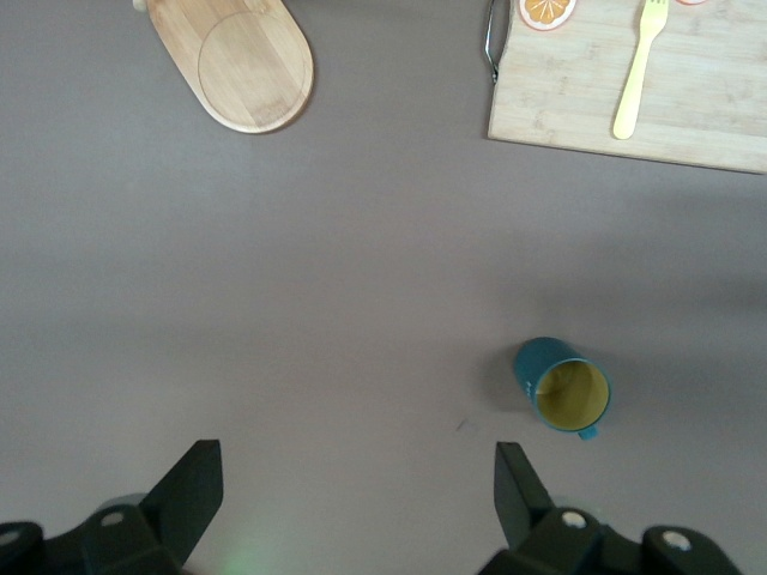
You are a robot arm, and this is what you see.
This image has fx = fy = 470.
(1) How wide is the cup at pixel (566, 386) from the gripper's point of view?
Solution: That'd be about 0.115 m.
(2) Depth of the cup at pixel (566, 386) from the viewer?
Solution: I'd estimate 0.554 m.
